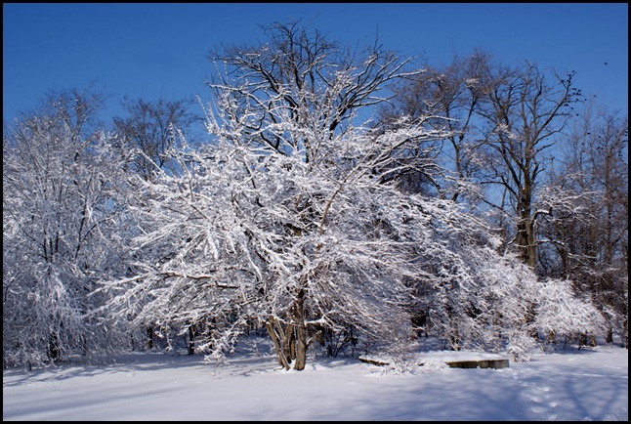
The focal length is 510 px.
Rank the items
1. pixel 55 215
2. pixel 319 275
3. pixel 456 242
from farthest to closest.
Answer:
pixel 456 242 → pixel 55 215 → pixel 319 275

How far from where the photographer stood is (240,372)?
11.0 m

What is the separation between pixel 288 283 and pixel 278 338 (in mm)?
2369

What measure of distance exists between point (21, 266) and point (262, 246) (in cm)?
583

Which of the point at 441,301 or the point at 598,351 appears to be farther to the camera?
the point at 598,351

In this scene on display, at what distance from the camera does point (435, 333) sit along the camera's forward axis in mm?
16453

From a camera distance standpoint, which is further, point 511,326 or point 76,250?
point 511,326

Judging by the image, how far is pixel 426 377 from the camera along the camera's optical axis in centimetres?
886

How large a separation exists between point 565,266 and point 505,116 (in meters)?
7.60

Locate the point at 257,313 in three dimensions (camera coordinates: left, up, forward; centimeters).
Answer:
(116, -201, 1011)

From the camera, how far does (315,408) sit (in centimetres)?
620

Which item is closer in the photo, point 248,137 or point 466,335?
point 248,137

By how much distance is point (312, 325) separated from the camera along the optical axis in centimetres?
1223

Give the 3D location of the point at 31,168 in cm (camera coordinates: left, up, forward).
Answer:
(703, 108, 1256)

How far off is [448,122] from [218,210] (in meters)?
10.7

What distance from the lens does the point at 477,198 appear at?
15969mm

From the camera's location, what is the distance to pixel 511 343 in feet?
47.9

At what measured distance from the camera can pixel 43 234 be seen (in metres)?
12.2

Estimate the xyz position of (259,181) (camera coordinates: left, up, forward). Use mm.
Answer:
(1194, 654, 10781)

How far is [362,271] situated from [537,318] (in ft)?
35.0

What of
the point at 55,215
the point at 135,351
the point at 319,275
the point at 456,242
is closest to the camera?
the point at 319,275

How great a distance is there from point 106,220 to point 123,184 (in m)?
1.36

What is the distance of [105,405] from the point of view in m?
6.90
